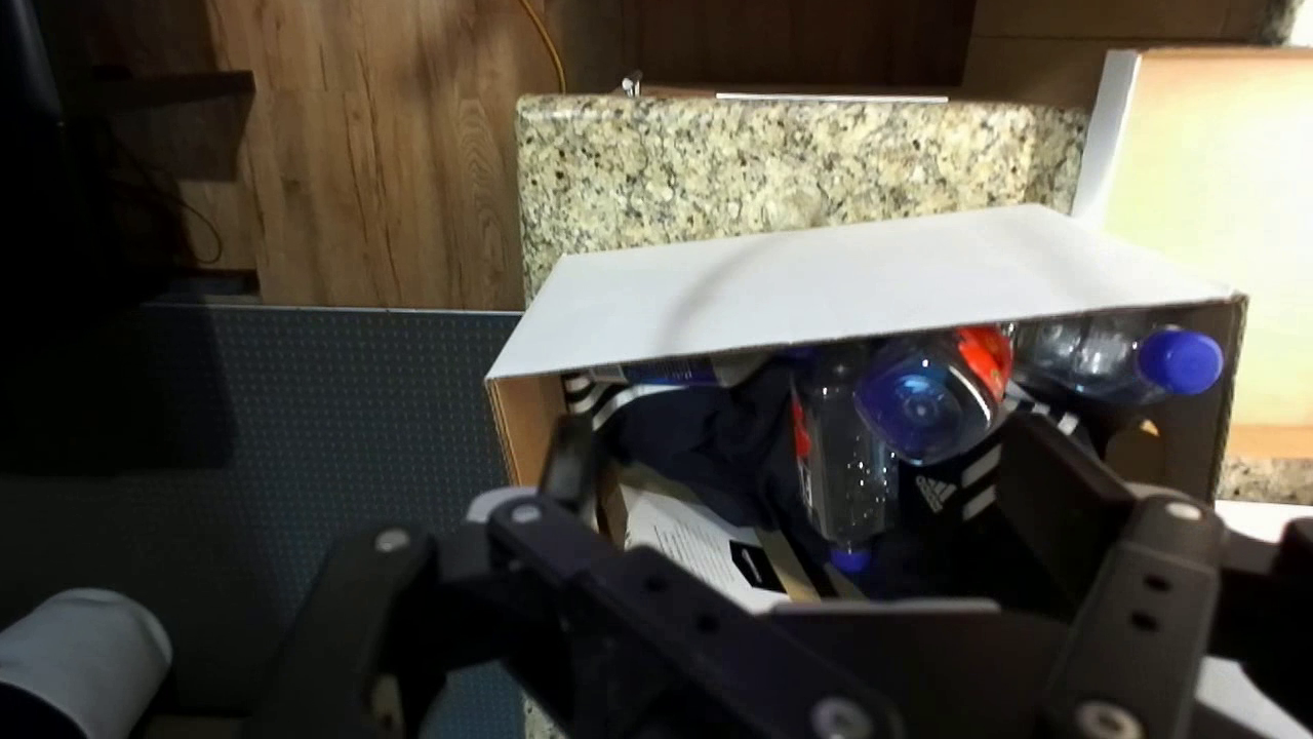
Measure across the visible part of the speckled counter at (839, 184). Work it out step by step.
Physical size ≈ 44.7 cm
Endpoints: (519, 201), (1077, 173)
Apparent size = √((1077 − 519)² + (201 − 173)²) = 559 px
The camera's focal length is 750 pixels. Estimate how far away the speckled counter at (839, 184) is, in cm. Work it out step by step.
Depth = focal length × physical size / apparent size = 750 × 44.7 / 559 = 60.0 cm
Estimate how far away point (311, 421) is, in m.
1.67
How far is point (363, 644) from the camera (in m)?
0.09
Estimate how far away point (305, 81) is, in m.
1.40
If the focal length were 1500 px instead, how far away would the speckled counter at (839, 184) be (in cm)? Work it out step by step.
Depth = focal length × physical size / apparent size = 1500 × 44.7 / 559 = 119.9 cm
